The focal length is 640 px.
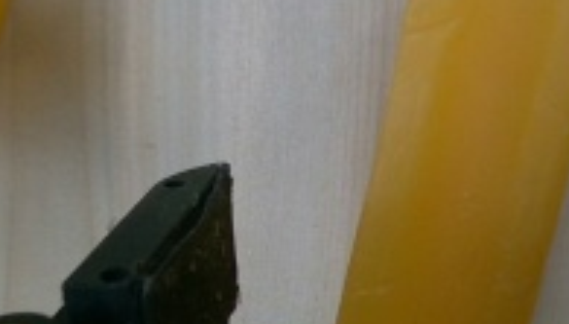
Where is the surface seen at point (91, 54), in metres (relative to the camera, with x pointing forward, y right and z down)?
(0.180, -0.051, -0.029)

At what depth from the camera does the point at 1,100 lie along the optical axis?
0.619 ft

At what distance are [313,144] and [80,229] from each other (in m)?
0.072

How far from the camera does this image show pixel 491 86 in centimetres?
11.0

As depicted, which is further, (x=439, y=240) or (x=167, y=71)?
(x=167, y=71)

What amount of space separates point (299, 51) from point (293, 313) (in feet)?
0.233

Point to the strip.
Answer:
(477, 202)

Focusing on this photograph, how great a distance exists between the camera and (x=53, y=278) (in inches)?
7.59

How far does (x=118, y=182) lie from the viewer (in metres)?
0.183

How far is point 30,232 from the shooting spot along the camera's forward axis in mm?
193

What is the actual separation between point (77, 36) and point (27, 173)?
0.041 m

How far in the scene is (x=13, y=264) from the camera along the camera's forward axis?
0.195 metres

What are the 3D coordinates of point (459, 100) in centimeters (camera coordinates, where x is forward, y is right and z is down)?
(11.1, 3.2, -1.1)

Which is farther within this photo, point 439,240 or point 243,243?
point 243,243

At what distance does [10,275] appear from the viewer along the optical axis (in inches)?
7.73

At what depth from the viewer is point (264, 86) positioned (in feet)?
0.553

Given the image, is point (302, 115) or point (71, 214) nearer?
point (302, 115)
